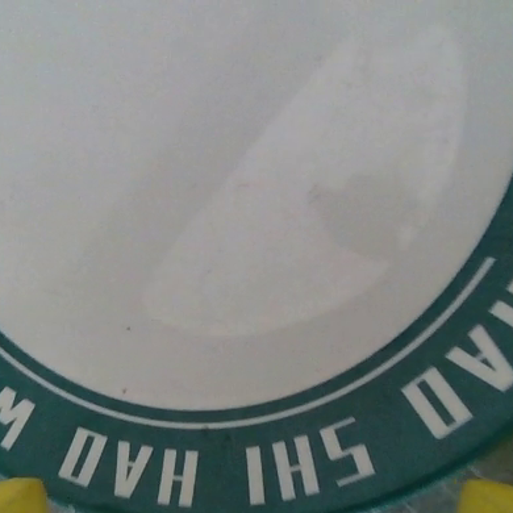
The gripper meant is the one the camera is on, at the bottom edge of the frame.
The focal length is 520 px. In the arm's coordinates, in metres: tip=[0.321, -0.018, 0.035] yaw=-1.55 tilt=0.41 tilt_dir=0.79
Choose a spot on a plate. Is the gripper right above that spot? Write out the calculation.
Plate: at (221, 266)
Spot straight below the gripper: (261, 490)
Gap right in the image ≈ -0.011 m
Gap up in the image ≈ 0.042 m
Image right, in the arm's axes = (cos(yaw), sin(yaw)) = (cos(-1.55), sin(-1.55)) = (0.021, -1.000)
Image up, in the arm's axes = (-sin(yaw), cos(yaw)) = (1.000, 0.021)
Move = gap right × image right + gap up × image up = -0.011 × (0.021, -1.000) + 0.042 × (1.000, 0.021) = (0.042, 0.012) m
Target = tip + move = (0.321, -0.018) + (0.042, 0.012) = (0.363, -0.006) m
Distance to move = √(0.042² + 0.012²) = 0.044 m
Lined up (within 0.02 m)? 0.044 ≥ 0.02, so no
